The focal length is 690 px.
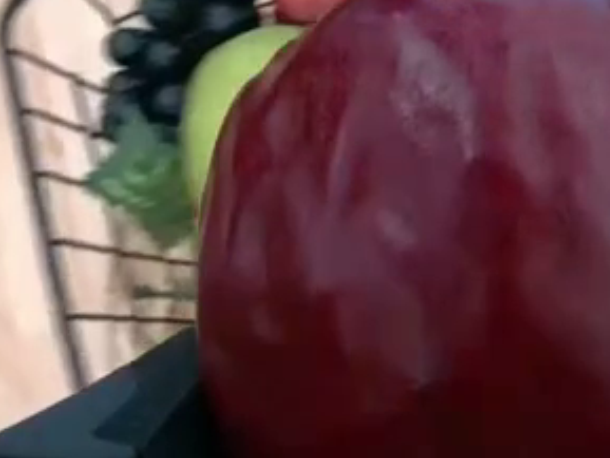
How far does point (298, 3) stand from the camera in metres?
0.259

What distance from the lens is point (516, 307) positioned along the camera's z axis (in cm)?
5.7

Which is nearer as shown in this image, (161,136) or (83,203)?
(161,136)

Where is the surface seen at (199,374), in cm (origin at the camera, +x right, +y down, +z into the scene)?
(-1.1, 1.5, 7.6)

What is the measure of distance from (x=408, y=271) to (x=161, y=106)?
228 millimetres

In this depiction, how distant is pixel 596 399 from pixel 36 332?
0.389 meters

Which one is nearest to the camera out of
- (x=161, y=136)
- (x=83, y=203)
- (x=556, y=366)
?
(x=556, y=366)

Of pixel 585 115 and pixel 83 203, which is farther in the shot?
pixel 83 203

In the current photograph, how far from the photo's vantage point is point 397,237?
61 mm

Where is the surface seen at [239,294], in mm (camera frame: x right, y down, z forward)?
(-6, 6, 70)

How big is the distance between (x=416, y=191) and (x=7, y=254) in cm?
40.0

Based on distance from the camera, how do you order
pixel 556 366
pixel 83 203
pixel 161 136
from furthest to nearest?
pixel 83 203
pixel 161 136
pixel 556 366

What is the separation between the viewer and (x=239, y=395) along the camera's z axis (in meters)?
0.071

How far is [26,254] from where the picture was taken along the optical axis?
417mm

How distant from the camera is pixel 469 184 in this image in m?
0.059

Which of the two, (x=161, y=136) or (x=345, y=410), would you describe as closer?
(x=345, y=410)

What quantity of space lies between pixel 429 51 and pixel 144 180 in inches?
8.74

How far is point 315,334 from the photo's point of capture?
65mm

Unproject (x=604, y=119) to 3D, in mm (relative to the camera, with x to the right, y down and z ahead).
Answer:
(27, -10, 58)

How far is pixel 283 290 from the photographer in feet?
0.219

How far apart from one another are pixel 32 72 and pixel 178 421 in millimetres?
423

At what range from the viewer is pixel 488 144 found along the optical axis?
0.059 m
